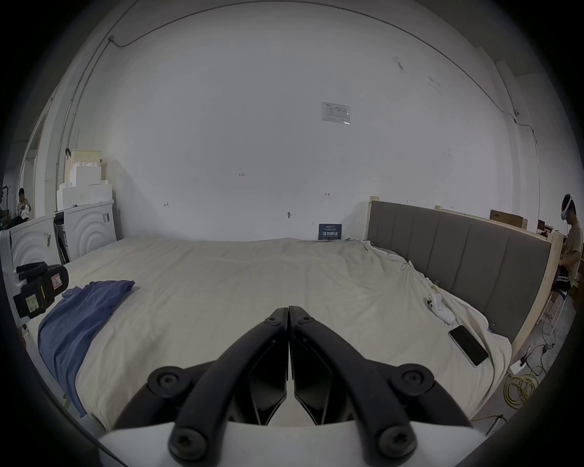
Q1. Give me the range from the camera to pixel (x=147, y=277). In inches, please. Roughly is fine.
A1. Roughly 21 inches.

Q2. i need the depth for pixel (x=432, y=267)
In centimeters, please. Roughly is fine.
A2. Roughly 55 centimeters.

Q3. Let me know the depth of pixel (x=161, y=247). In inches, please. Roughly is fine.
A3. Roughly 35 inches.

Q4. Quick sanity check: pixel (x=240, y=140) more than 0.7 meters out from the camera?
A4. Yes.

